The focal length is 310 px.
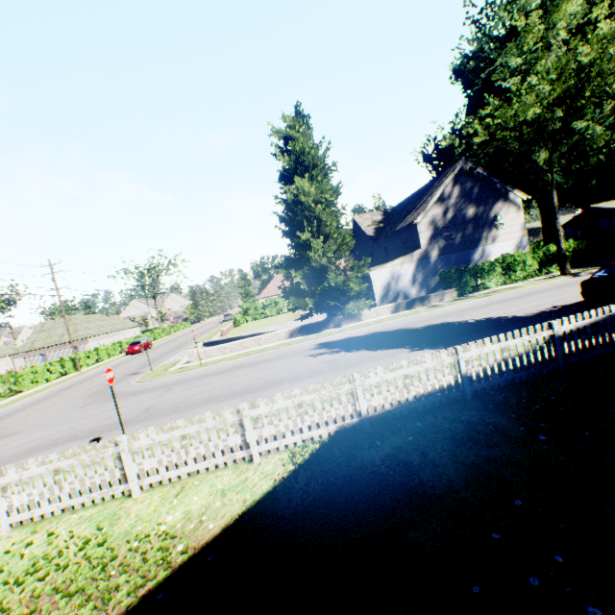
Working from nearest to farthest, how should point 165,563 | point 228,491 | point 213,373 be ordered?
point 165,563, point 228,491, point 213,373

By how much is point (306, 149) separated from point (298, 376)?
16.1m

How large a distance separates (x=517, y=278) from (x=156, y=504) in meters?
27.7

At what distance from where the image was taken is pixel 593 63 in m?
18.0

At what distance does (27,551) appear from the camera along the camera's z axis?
528cm

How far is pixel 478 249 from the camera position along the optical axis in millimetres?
27484

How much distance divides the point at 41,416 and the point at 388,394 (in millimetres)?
17567

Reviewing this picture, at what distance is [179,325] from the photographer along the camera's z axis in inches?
2817

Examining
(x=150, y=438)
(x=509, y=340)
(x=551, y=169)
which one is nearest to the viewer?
(x=150, y=438)

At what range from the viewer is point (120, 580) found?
4277 mm

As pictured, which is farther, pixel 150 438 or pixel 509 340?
pixel 509 340

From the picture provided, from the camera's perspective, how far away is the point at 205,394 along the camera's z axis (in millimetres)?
12836

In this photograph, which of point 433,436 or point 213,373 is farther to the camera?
point 213,373

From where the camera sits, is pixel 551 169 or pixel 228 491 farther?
pixel 551 169

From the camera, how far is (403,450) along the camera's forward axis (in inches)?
229

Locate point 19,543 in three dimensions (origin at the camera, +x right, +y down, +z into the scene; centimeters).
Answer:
(-526, 432, 562)

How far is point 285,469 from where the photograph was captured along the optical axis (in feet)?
19.7

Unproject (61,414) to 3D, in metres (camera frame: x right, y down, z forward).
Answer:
(-12.06, 5.24, 15.05)

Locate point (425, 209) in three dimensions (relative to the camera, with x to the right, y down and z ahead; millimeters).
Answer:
(10031, -8393, 26203)

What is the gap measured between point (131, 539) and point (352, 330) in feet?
52.5

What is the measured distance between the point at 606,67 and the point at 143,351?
48.7 meters

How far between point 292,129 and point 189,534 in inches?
929

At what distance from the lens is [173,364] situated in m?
22.4
